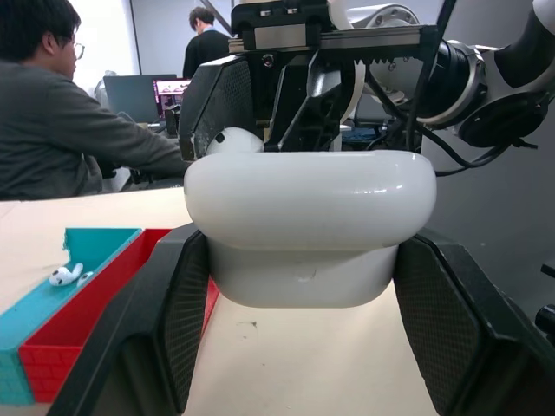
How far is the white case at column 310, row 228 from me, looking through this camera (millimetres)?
71mm

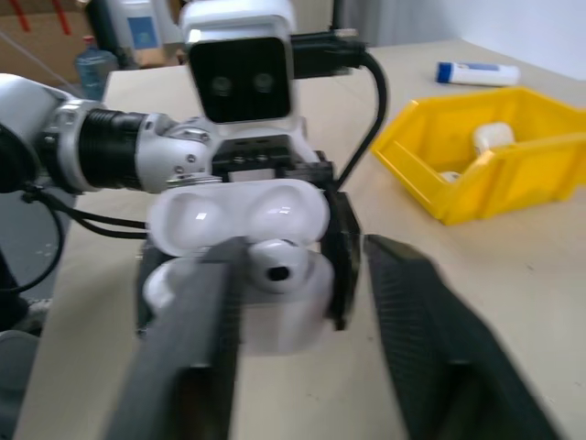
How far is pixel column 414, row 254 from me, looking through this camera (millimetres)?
82mm

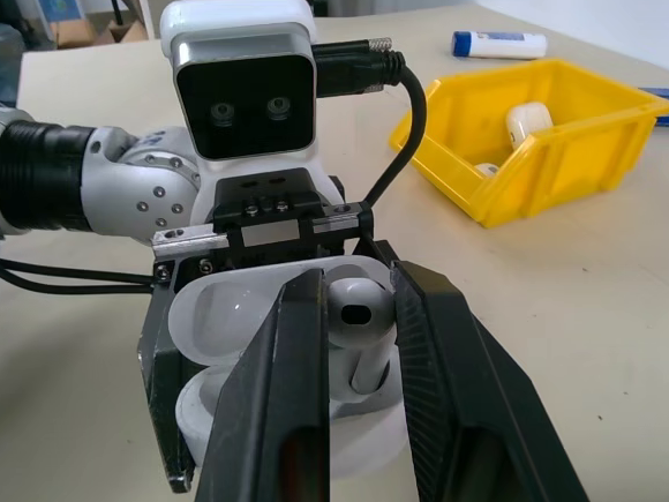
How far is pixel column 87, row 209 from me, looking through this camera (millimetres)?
230mm

